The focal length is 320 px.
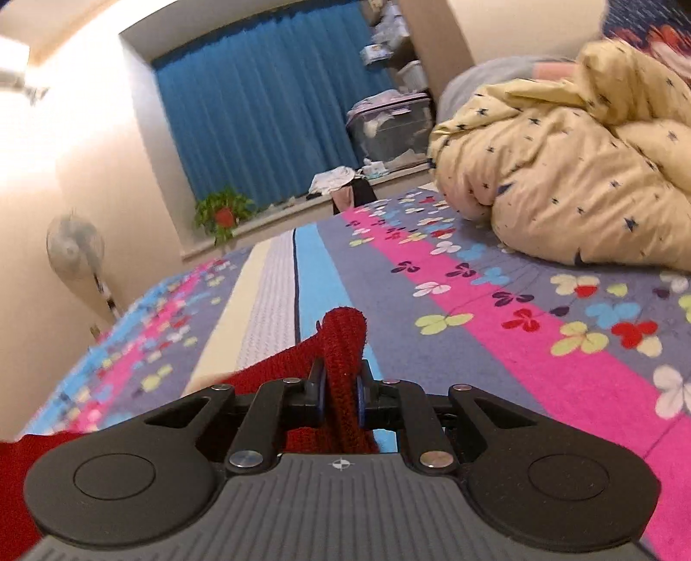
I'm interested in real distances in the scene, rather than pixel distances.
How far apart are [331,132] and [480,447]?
102.94 inches

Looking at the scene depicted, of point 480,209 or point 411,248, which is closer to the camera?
point 480,209

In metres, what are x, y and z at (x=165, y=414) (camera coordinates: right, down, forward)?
(-0.046, 0.033, 0.072)

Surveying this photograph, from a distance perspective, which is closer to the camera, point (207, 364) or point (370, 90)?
point (207, 364)

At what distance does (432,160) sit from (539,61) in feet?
1.220

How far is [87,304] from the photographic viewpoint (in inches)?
67.48

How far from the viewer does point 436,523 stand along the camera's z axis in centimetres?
4.0

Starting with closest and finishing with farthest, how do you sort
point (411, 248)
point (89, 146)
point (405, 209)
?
point (411, 248) → point (405, 209) → point (89, 146)

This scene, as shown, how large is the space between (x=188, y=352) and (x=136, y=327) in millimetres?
474

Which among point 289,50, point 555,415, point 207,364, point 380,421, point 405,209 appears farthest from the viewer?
point 289,50

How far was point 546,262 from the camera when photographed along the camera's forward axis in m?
0.486

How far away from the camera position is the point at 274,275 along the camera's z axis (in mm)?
921

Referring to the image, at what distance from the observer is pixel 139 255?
1.837 metres

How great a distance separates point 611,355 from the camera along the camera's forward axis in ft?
0.806

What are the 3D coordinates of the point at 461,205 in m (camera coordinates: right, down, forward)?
(0.258, -0.180, 0.646)

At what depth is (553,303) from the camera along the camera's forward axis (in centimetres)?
37.6

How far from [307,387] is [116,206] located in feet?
7.387

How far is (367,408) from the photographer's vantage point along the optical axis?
0.294 ft

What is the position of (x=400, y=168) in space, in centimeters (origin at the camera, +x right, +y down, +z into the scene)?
(38.8, -78.0, 197.6)

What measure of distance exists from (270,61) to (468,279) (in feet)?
8.294

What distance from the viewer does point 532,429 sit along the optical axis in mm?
61

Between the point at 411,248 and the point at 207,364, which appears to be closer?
the point at 207,364

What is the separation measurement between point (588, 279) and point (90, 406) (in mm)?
953
